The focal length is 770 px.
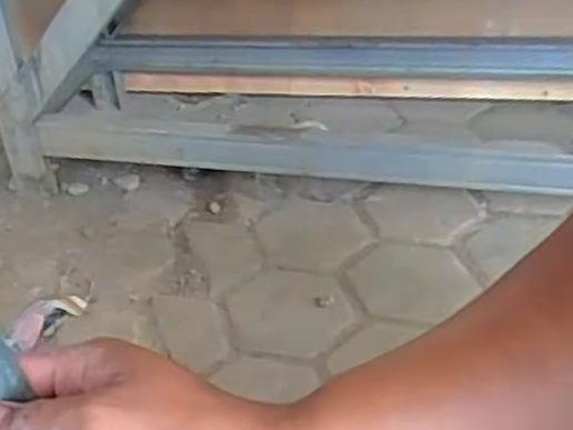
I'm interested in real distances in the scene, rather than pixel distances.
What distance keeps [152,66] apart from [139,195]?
36.9cm

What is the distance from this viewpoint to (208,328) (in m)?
1.18

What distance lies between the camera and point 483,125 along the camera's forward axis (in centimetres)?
168.6

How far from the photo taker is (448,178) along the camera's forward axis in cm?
127.8

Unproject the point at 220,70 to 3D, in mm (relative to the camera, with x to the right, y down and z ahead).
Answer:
(-148, -311, 1705)

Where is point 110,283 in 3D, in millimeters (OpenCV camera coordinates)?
(-299, 116, 1277)

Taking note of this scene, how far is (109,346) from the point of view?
0.35m

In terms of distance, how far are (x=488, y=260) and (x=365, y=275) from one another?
192mm

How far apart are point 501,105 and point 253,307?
0.74 meters

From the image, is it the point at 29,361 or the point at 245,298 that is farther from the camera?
the point at 245,298

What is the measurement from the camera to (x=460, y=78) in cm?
162.5

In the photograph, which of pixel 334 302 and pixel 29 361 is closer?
pixel 29 361

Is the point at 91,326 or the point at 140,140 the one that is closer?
the point at 91,326

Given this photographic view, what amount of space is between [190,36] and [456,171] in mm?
672

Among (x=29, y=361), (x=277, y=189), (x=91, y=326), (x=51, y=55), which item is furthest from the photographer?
(x=277, y=189)

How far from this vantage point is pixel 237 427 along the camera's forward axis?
323mm

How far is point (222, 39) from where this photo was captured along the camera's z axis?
5.390 feet

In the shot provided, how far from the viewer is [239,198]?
145.8 centimetres

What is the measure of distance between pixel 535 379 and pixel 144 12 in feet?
4.58

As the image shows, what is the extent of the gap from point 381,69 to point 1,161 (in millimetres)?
801

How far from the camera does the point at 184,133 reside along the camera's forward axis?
1320mm

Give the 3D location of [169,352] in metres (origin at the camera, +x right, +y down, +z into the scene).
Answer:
(-0.178, 0.209, 1.147)

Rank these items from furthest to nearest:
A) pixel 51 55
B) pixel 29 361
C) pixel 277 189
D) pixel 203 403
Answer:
pixel 277 189 > pixel 51 55 > pixel 29 361 > pixel 203 403
